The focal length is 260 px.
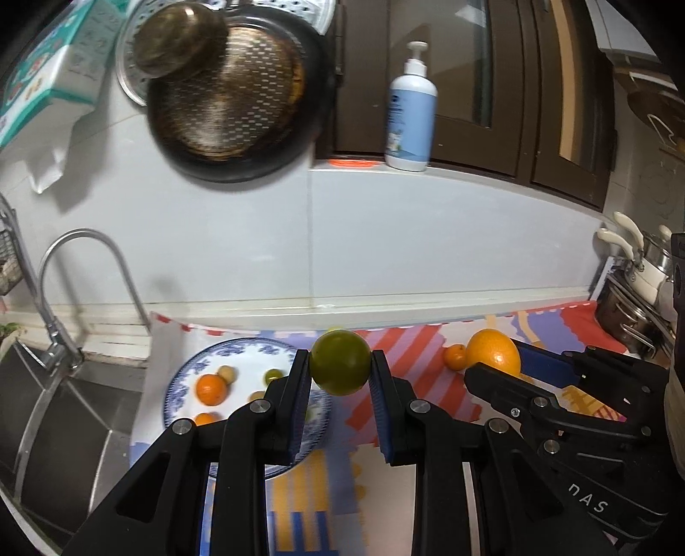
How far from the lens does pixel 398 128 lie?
278mm

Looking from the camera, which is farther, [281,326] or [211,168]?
[281,326]

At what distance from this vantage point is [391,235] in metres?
0.345

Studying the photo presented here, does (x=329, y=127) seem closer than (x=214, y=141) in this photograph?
No

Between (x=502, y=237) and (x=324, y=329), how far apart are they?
1.066 ft

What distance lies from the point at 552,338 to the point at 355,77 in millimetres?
572

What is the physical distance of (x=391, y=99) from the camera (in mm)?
265

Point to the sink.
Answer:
(64,406)

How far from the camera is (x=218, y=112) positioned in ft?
0.647

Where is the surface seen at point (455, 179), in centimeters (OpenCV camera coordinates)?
(15.8, -15.2, 31.1)

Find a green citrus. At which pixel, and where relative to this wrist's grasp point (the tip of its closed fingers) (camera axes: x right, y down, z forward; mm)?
(339, 363), offset (0, -4, -22)

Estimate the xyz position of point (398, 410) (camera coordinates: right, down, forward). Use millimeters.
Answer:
(20, 40, 81)

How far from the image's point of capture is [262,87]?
0.190 metres

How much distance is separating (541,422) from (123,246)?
0.486 metres

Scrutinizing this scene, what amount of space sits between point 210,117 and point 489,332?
30.1 cm

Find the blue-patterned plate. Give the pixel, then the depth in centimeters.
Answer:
(184, 377), 30.2 centimeters

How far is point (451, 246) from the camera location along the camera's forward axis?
1.192 ft

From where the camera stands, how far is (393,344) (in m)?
0.393

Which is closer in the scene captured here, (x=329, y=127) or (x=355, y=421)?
(x=355, y=421)

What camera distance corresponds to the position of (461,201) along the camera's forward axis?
32.4 centimetres
